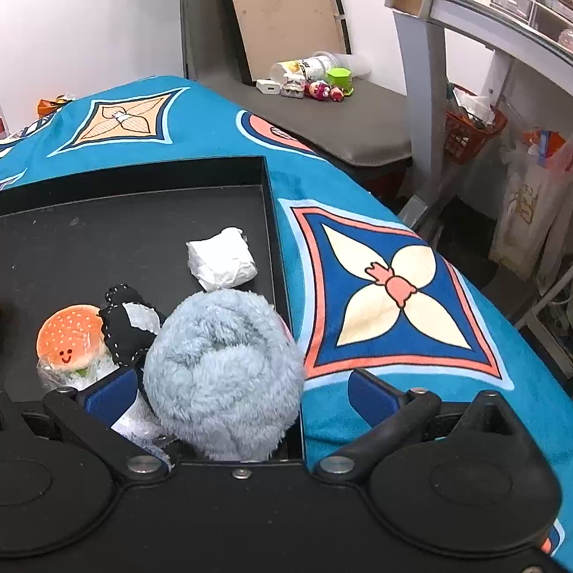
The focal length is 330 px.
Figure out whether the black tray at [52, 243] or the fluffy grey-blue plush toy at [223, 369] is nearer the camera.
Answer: fluffy grey-blue plush toy
